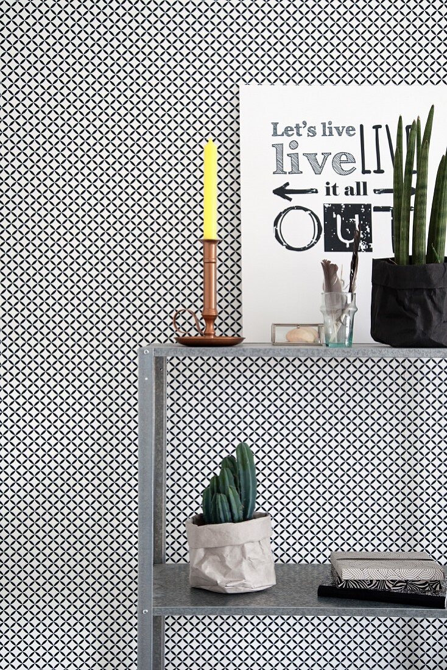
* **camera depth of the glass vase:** 1.7 metres
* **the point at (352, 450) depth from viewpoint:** 1.9 metres
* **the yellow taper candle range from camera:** 1.7 metres
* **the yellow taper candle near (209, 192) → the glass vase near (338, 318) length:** 0.3 metres
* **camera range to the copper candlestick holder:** 1.7 metres
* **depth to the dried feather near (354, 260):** 1.8 metres
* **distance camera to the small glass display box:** 1.8 metres
